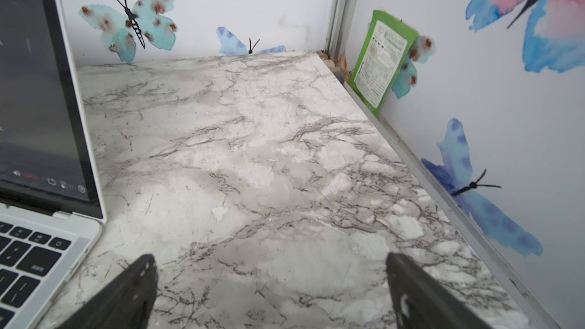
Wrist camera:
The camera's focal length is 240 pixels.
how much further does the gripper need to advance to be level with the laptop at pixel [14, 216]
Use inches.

3.6 in

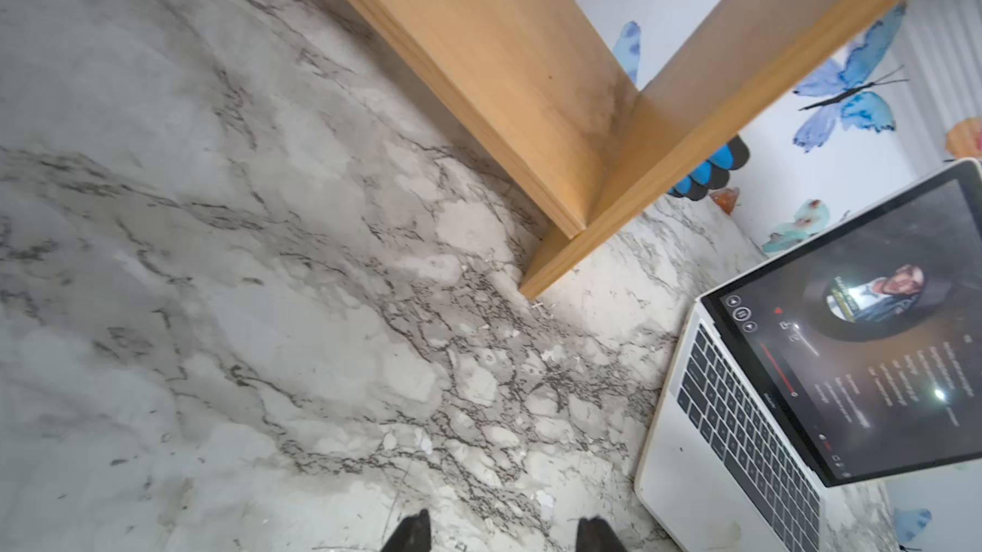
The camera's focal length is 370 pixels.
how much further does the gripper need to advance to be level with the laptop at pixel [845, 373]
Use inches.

9.4 in

